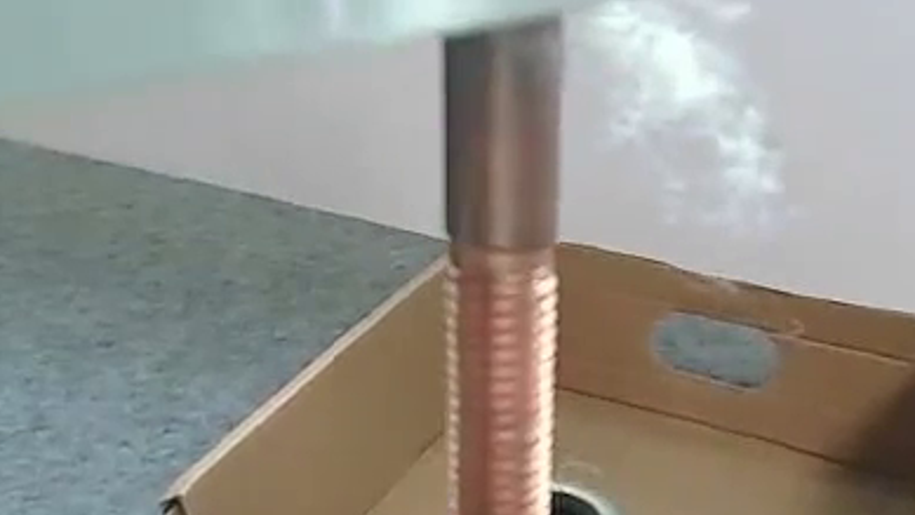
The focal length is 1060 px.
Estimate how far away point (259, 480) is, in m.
0.299
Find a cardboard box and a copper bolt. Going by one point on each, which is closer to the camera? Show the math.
Cardboard box: at (810, 473), depth ≈ 39.7 cm
Copper bolt: at (502, 92), depth ≈ 8.9 cm
Comparison: 8.9 < 39.7
Closer: copper bolt
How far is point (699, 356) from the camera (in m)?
0.464
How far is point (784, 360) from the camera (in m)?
0.393
